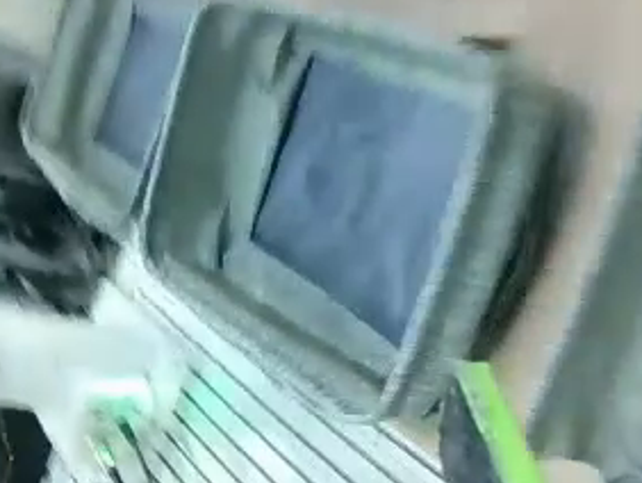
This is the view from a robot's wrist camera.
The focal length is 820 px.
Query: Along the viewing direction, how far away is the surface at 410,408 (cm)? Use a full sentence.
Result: Measured from the camera, the surface at 410,408 is 46.5 centimetres away.
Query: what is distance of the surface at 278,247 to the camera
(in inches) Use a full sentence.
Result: The distance between the lens and the surface at 278,247 is 25.5 inches.
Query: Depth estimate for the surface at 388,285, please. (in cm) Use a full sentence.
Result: The camera is separated from the surface at 388,285 by 56.5 centimetres.
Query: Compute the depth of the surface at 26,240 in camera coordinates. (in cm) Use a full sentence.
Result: From the lens, the surface at 26,240 is about 212.1 centimetres away.
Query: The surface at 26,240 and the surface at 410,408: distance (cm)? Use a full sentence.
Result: The direct distance between the surface at 26,240 and the surface at 410,408 works out to 186.0 centimetres.
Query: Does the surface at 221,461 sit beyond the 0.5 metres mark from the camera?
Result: Yes
